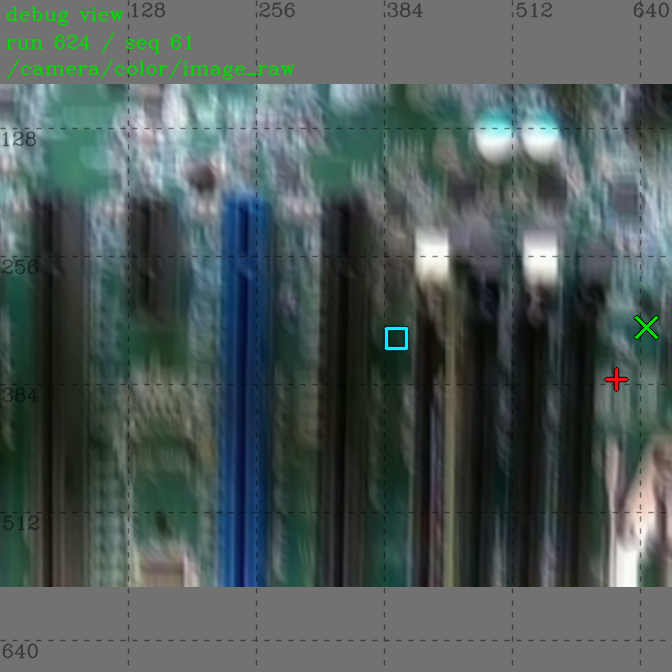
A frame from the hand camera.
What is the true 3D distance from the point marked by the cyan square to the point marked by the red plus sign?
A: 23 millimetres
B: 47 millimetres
B
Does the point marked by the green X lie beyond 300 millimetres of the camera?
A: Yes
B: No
B
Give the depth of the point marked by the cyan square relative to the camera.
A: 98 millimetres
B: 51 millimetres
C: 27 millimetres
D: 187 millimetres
D
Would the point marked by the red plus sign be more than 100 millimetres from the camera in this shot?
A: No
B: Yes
B
